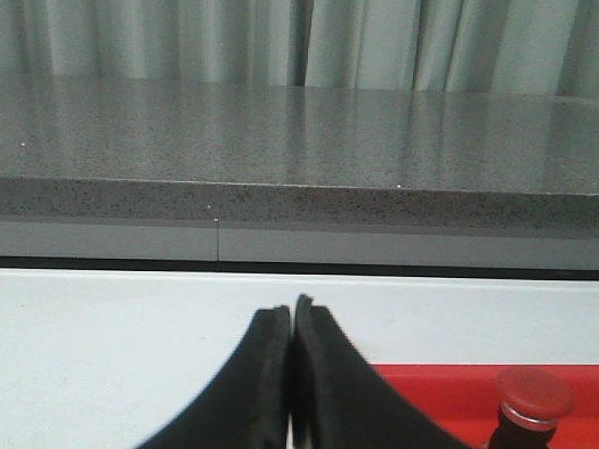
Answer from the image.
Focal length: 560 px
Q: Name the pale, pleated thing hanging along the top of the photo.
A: a curtain
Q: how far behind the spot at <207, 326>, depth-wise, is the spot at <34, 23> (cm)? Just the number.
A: 53.6
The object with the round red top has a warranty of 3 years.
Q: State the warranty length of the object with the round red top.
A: 3 years
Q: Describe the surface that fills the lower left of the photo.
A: a plain white surface
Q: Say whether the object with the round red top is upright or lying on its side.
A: upright
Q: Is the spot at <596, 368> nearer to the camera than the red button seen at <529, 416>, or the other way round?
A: red button seen at <529, 416>
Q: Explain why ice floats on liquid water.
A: Ice floats because it is less dense than liquid water.
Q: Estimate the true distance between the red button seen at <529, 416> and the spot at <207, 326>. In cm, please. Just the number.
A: 27.4
